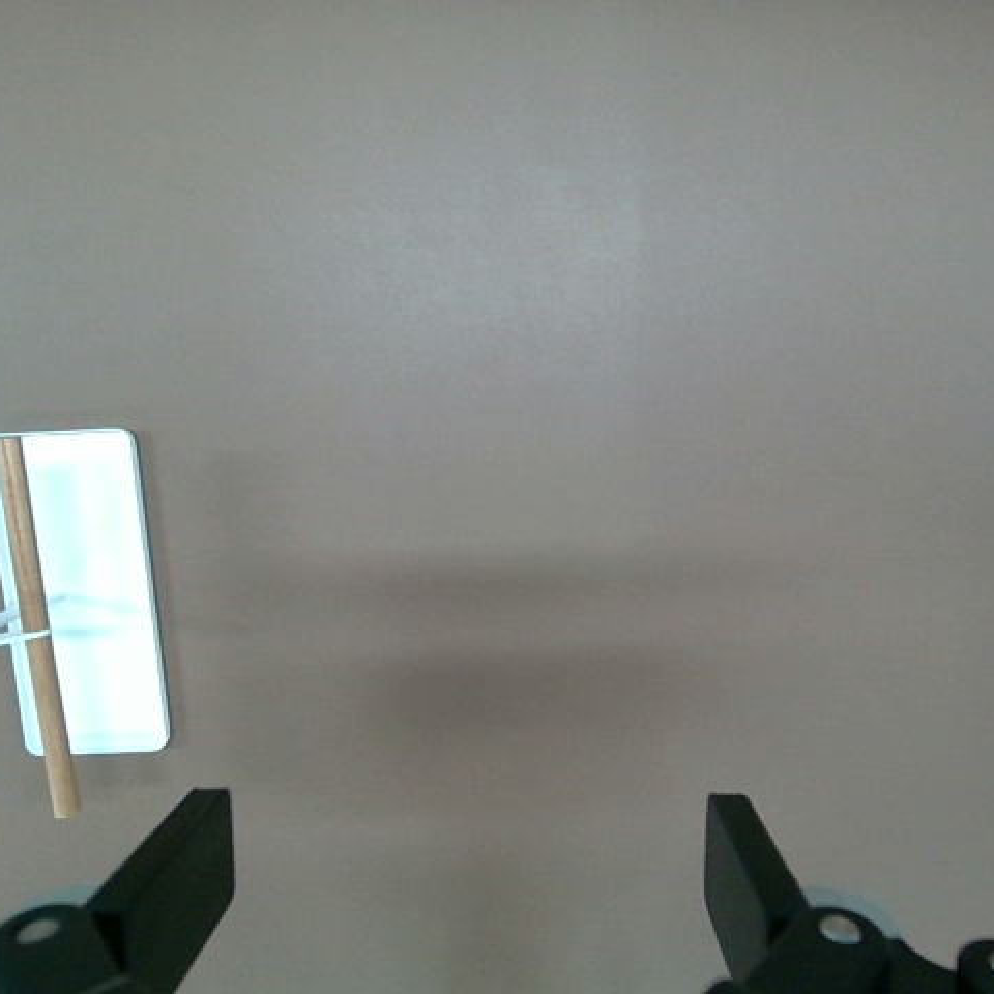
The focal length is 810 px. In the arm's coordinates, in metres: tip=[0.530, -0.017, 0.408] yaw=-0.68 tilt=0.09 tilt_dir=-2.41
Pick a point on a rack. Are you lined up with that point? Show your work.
Rack: pixel (32, 614)
Spot straight below the gripper: (517, 494)
Error right in the image ~ -0.291 m
Error up in the image ~ -0.051 m
Image right, in the arm's axes = (cos(yaw), sin(yaw)) = (cos(-0.68), sin(-0.68)) = (0.778, -0.629)
Image up, in the arm's axes = (-sin(yaw), cos(yaw)) = (0.629, 0.778)
Move = error right * image right + error up * image up = -0.291 * (0.778, -0.629) + (-0.051) * (0.629, 0.778) = (-0.258, 0.143) m
Target = tip + move = (0.530, -0.017) + (-0.258, 0.143) = (0.272, 0.126) m
Length of the move = sqrt((-0.258)**2 + 0.143**2) = 0.295 m
Lined up (within 0.02 m)? 0.295 >= 0.02, so no
